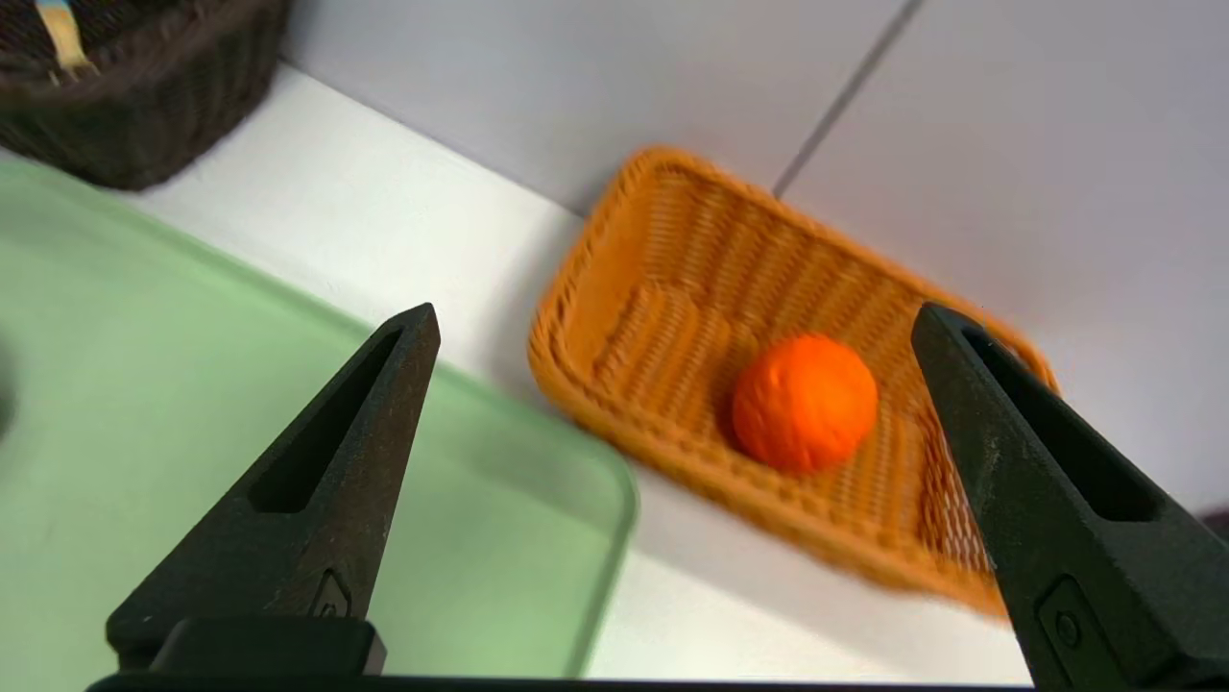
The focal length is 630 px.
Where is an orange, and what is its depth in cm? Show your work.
Position in the image: (804, 403)
Opposite edges: (737, 375), (870, 433)
Size in the image = sqrt((870 - 737)^2 + (433 - 375)^2) = 145 px
Actual size: about 7.4 cm
Distance = focal length * actual size / size in the image = 630 * 7.4 / 145 = 32.2 cm
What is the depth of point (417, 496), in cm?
29.9
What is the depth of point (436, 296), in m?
0.368
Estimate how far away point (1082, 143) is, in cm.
30.9
